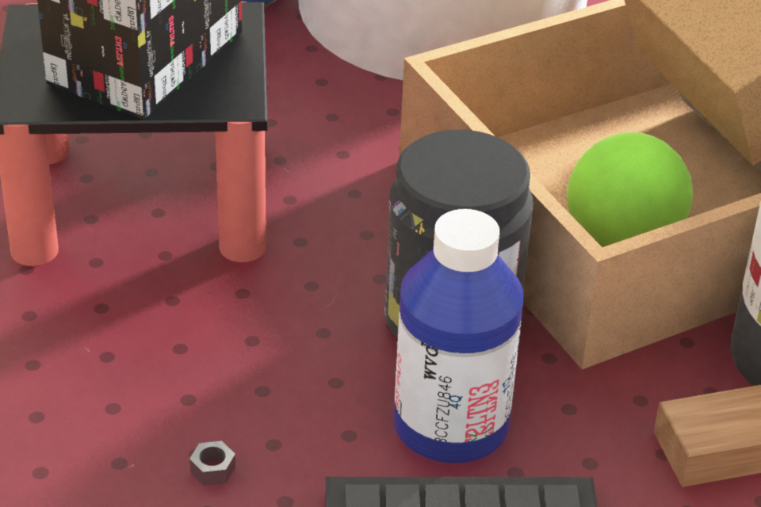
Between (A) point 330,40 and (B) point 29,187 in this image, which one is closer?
(B) point 29,187

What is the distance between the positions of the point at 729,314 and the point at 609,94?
0.199 m

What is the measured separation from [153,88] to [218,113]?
0.037m

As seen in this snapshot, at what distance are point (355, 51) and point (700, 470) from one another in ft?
1.301

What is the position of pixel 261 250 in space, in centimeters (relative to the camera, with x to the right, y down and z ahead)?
(-6.7, -0.2, 100.1)

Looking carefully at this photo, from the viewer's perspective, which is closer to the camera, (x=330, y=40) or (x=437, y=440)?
(x=437, y=440)

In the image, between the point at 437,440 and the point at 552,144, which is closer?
the point at 437,440

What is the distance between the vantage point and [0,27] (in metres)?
1.170

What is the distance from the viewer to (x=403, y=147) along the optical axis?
3.487 feet

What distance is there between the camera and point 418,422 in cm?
87.8

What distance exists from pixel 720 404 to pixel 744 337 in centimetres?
5.4

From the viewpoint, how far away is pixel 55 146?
1055 mm

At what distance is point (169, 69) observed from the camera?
94.0 cm

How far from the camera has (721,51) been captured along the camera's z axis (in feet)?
3.148

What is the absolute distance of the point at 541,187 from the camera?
36.92 inches

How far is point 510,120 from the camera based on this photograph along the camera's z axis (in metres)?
1.087

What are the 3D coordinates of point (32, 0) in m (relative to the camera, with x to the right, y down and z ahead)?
(-0.233, -0.170, 1.196)
